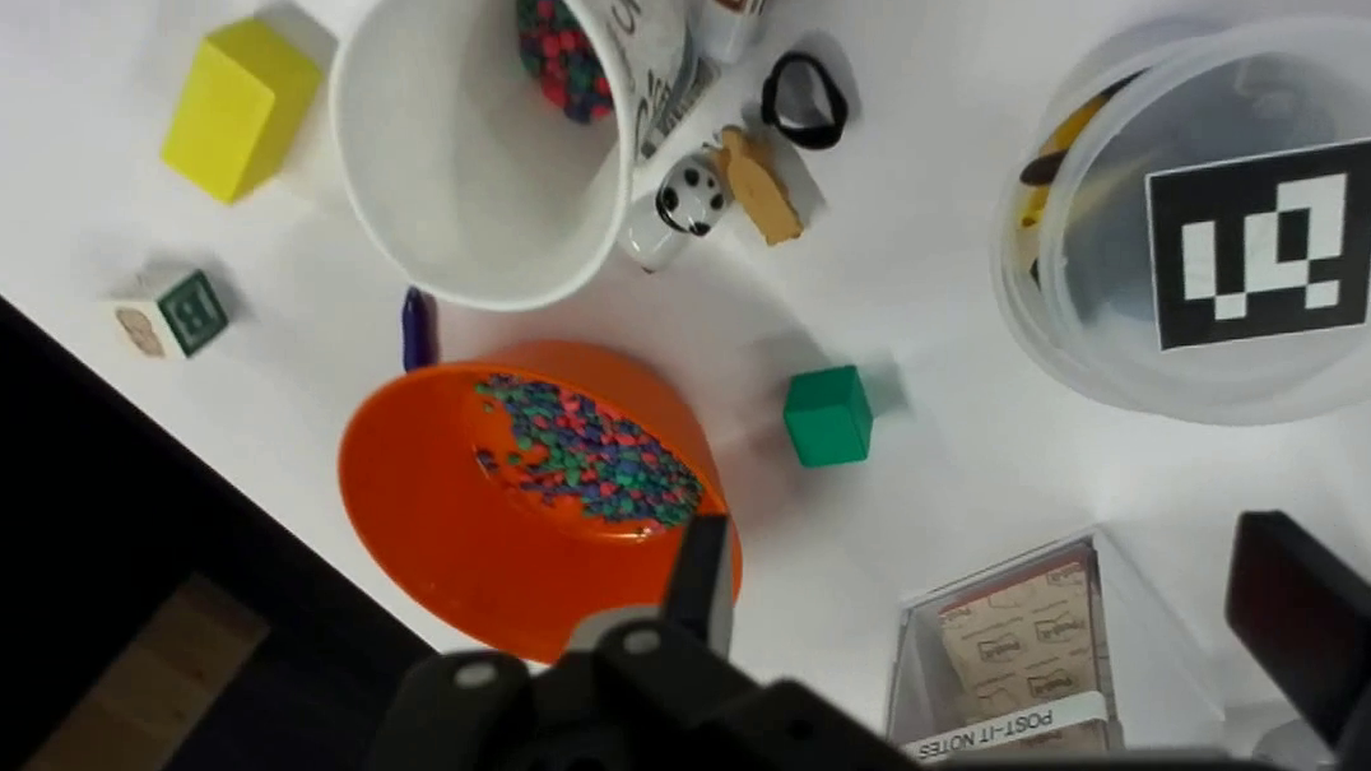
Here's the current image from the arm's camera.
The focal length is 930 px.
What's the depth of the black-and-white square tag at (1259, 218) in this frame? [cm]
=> About 26 centimeters
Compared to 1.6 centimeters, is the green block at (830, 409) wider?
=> Yes
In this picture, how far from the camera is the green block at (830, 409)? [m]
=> About 0.38 meters
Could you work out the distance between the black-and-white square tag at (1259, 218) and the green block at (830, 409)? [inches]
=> About 7 inches
